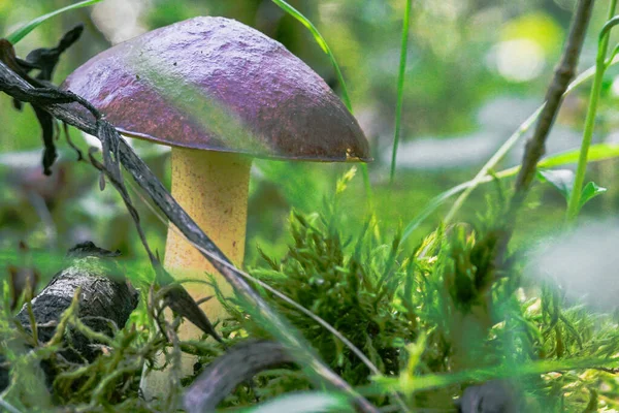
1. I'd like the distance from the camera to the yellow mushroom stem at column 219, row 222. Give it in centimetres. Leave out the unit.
24.3
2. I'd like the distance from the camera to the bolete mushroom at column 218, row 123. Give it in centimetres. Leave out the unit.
20.7
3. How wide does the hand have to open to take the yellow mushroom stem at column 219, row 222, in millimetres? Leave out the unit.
21
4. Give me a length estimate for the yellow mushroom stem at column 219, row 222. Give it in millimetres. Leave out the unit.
67
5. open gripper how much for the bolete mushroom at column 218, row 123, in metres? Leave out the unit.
0.066
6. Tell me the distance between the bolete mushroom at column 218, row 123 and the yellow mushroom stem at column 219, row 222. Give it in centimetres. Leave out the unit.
4.3
